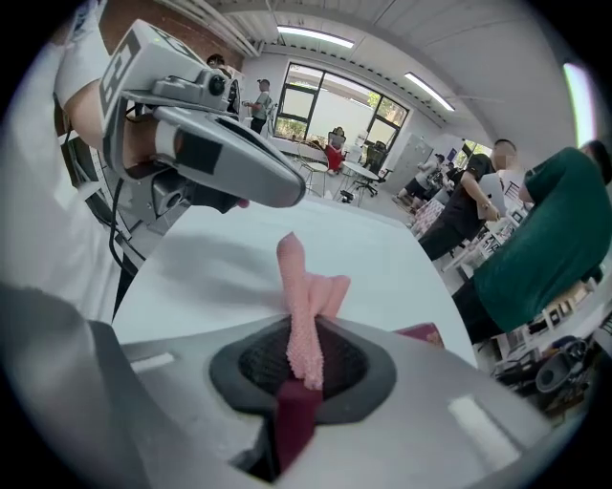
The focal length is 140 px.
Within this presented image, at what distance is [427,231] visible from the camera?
109.7 centimetres

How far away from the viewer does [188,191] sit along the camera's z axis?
0.113m

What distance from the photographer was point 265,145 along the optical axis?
9.3 cm

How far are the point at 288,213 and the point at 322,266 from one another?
145 mm

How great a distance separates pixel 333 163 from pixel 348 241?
12.539 feet

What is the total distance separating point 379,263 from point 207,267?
1.033 ft

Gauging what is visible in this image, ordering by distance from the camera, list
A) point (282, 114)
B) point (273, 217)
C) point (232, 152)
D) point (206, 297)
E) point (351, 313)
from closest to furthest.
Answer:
point (232, 152) → point (206, 297) → point (351, 313) → point (273, 217) → point (282, 114)

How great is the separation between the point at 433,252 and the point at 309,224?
4.454 feet

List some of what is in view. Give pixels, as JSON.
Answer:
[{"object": "cloth", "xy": [303, 307]}]

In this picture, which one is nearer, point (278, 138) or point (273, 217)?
point (273, 217)

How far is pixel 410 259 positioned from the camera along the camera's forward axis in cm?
33.1

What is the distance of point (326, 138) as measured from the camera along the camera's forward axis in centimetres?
368.3

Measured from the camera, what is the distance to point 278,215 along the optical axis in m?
0.300

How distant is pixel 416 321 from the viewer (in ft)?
0.683

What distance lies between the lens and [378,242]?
1.102 feet

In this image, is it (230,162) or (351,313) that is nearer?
(230,162)

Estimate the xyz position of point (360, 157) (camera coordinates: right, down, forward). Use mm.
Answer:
(1530, -2397, 3550)

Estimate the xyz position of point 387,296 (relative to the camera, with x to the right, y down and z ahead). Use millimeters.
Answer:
(149, 99, 234)
